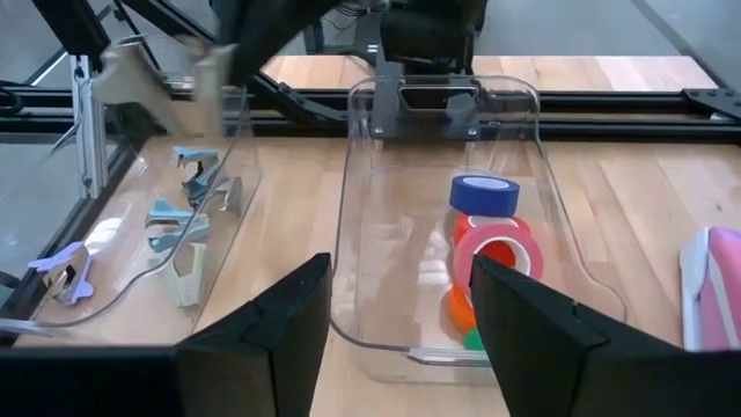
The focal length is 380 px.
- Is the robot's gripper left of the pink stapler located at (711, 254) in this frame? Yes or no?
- Yes.
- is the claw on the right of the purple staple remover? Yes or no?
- Yes.
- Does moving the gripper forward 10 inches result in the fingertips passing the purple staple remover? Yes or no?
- Yes.
